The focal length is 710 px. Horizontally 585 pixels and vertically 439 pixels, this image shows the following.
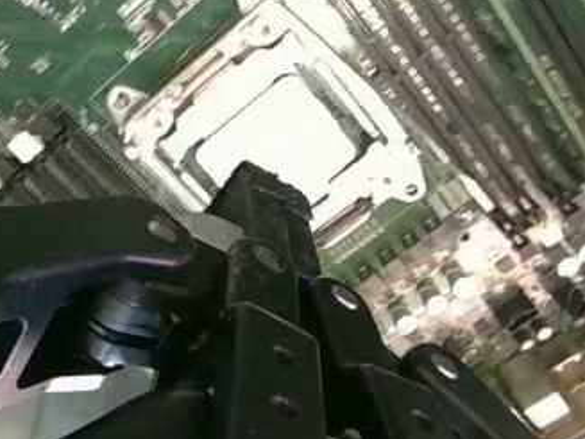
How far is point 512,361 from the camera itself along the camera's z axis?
313 millimetres

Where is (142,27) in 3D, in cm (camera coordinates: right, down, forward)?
(-4.9, -6.2, 22.7)

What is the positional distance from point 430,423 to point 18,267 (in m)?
0.058

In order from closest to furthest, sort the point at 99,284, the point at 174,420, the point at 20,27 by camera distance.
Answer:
the point at 174,420
the point at 99,284
the point at 20,27

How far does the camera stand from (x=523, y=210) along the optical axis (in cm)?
27.3

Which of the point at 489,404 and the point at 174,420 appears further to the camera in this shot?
the point at 489,404

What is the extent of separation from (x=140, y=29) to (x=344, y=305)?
0.138 m

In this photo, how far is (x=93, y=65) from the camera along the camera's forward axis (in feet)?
0.756

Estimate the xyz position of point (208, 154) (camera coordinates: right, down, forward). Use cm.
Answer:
(-2.9, -2.2, 24.3)

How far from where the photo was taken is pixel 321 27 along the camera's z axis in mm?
235

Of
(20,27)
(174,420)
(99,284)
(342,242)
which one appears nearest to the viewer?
(174,420)

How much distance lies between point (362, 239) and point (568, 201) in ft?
0.242

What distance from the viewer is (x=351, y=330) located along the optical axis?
0.396 ft

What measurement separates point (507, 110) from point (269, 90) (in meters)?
0.086

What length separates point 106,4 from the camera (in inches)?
8.75

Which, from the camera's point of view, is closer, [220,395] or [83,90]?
[220,395]

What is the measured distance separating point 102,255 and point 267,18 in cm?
14.6

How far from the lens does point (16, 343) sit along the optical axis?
93 mm

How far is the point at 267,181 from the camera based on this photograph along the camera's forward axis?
162mm

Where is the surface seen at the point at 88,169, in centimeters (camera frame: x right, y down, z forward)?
(-7.2, -1.8, 24.4)

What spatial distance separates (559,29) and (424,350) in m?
0.159

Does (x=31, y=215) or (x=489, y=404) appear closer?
(x=31, y=215)

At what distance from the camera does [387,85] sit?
24.8 centimetres
